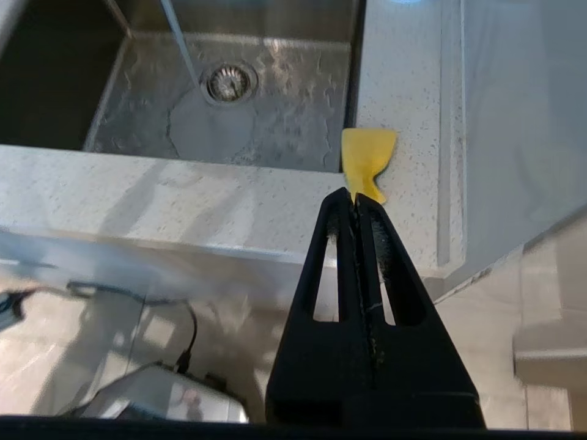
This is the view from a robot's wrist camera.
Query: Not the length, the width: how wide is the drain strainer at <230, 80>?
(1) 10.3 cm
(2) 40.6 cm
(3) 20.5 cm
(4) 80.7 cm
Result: 1
